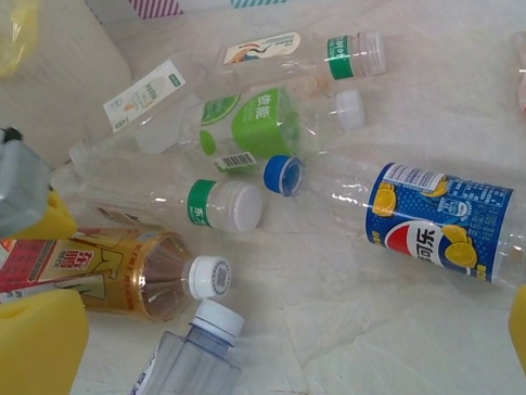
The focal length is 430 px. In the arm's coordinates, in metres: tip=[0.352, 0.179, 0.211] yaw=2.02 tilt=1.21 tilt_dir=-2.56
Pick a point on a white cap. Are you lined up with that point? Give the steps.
White cap: pixel (214, 318)
Going straight down, the gripper lands: below the image
Offset right in the image ≈ -0.106 m
Offset up in the image ≈ 0.065 m
Image right, in the arm's axes = (cos(yaw), sin(yaw)) = (cos(2.02), sin(2.02)) = (-0.434, 0.901)
Image up, in the arm's axes = (-sin(yaw), cos(yaw)) = (-0.901, -0.434)
Move = offset right · image right + offset up · image up = -0.106 · (-0.434, 0.901) + 0.065 · (-0.901, -0.434) = (-0.013, -0.124) m
Target = tip + move = (0.352, 0.179) + (-0.013, -0.124) = (0.339, 0.055) m
Distance to move = √((-0.013)² + (-0.124)²) = 0.125 m
Lined up (within 0.02 m)? 0.125 ≥ 0.02, so no
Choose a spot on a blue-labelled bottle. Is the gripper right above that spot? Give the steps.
Blue-labelled bottle: pixel (505, 237)
Going straight down, the gripper lands: below the image
Offset right in the image ≈ 0.072 m
Offset up in the image ≈ 0.081 m
Image right, in the arm's axes = (cos(yaw), sin(yaw)) = (cos(2.02), sin(2.02)) = (-0.434, 0.901)
Image up, in the arm's axes = (-sin(yaw), cos(yaw)) = (-0.901, -0.434)
Move = offset right · image right + offset up · image up = 0.072 · (-0.434, 0.901) + 0.081 · (-0.901, -0.434) = (-0.104, 0.030) m
Target = tip + move = (0.352, 0.179) + (-0.104, 0.030) = (0.248, 0.209) m
Distance to move = √((-0.104)² + 0.030²) = 0.108 m
Lined up (within 0.02 m)? 0.108 ≥ 0.02, so no
